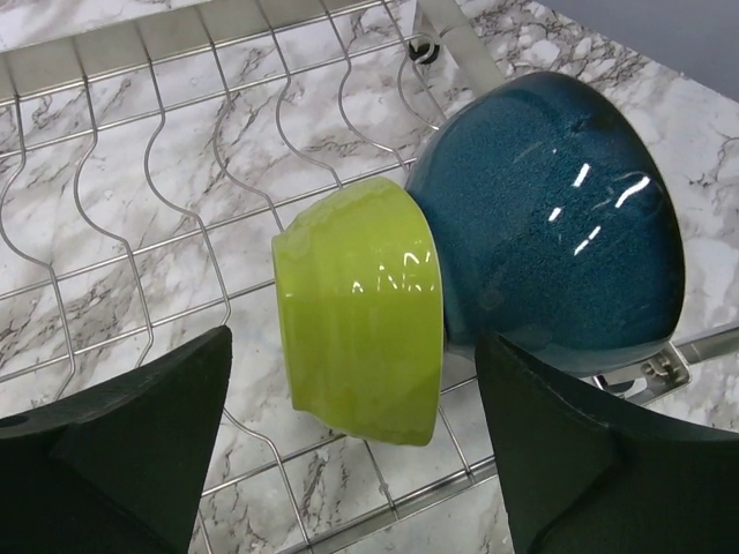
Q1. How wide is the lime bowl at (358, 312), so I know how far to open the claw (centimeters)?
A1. Around 5.4 centimeters, I'd say.

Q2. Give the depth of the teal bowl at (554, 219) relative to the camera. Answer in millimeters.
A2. Roughly 132 millimeters from the viewpoint.

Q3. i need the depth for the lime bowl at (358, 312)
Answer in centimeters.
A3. About 14.1 centimeters from the camera.

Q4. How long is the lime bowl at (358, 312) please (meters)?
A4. I'd put the lime bowl at (358, 312) at 0.095 meters.

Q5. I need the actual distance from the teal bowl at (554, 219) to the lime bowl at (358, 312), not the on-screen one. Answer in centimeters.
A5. Around 6.4 centimeters, point to point.

